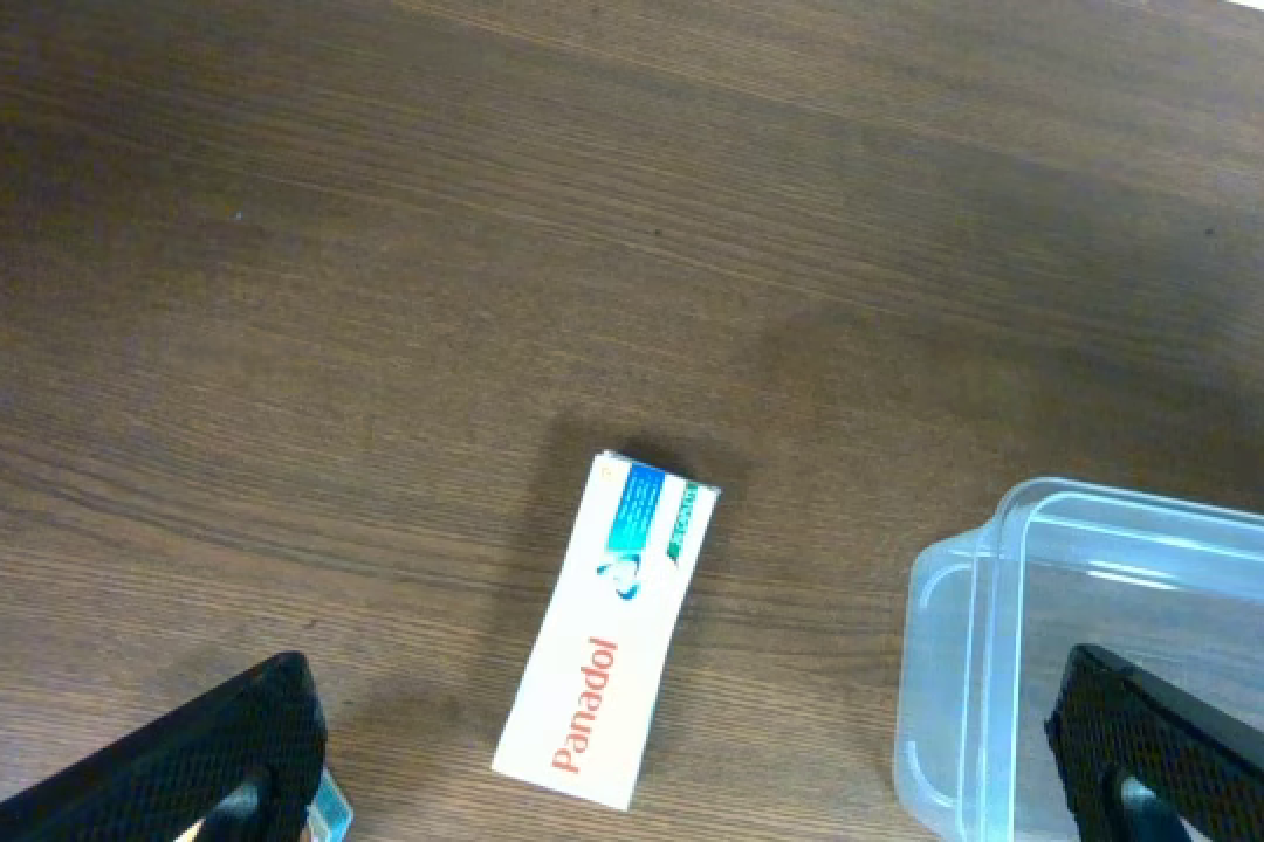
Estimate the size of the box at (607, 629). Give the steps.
Physical size ≈ 12.2 cm
Opposite edges: (558, 792), (657, 468)
Size in pixels = sqrt((657 - 558)^2 + (792 - 468)^2) = 339 px
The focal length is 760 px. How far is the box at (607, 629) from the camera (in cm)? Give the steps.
Distance from the camera = focal length * physical size / size in pixels = 760 * 12.2 / 339 = 27.4 cm
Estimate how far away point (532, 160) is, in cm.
36.3
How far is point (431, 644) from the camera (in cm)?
29.8
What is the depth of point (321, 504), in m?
0.306
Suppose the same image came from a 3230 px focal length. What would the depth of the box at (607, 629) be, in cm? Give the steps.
Distance from the camera = focal length * physical size / size in pixels = 3230 * 12.2 / 339 = 116.2 cm
